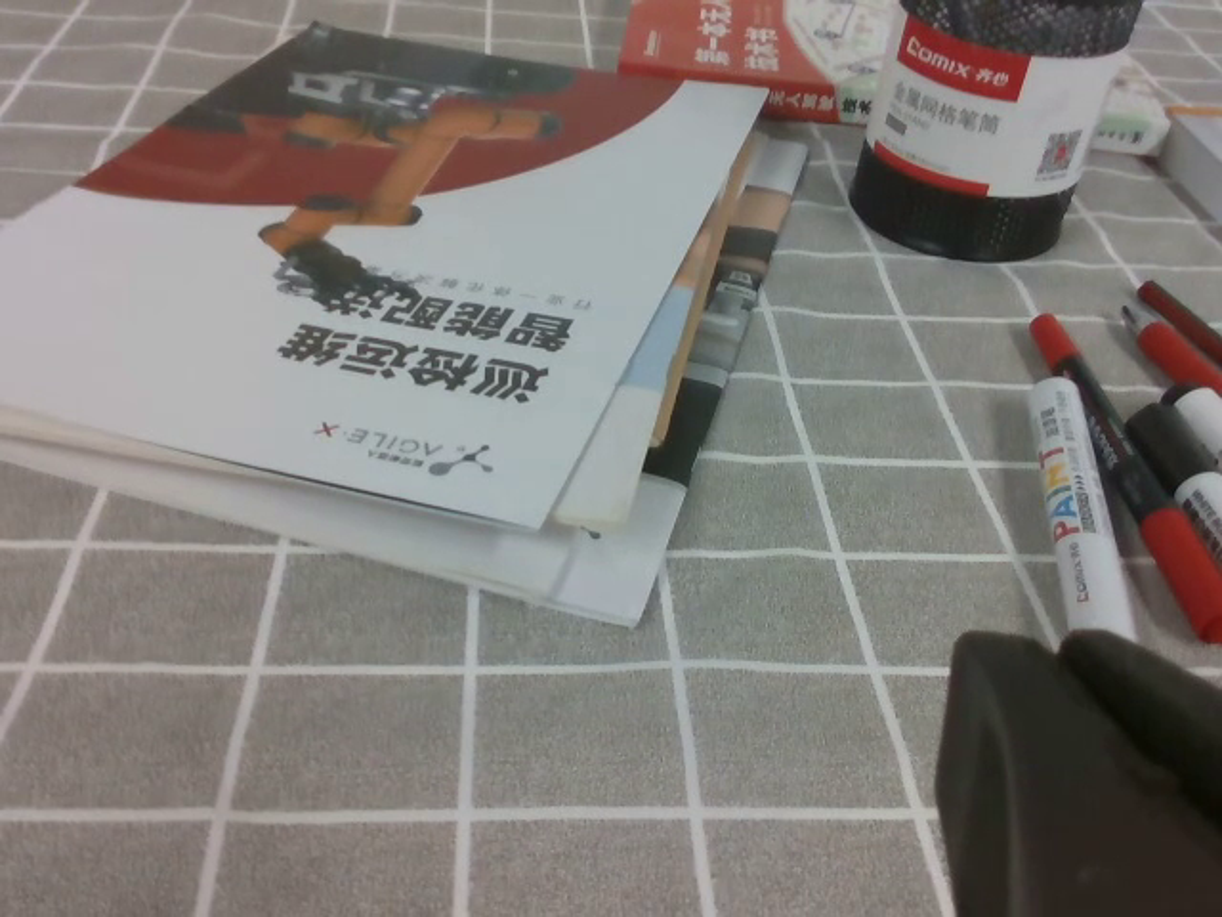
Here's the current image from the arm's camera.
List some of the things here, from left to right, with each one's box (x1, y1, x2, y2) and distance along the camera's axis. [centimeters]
1. magazine: [0, 23, 764, 529], 37.3 cm
2. magazine: [0, 141, 806, 627], 29.0 cm
3. magazine: [552, 134, 777, 531], 28.6 cm
4. magazine: [619, 0, 1169, 155], 54.1 cm
5. black mesh pen holder: [850, 0, 1142, 262], 43.4 cm
6. white paint marker: [1027, 376, 1136, 640], 28.4 cm
7. red and black marker: [1029, 313, 1222, 644], 30.0 cm
8. red and black marker: [1123, 306, 1222, 394], 38.8 cm
9. red and black marker: [1136, 281, 1222, 365], 41.9 cm
10. magazine: [1159, 105, 1222, 222], 50.0 cm
11. white paint marker: [1161, 386, 1222, 468], 34.6 cm

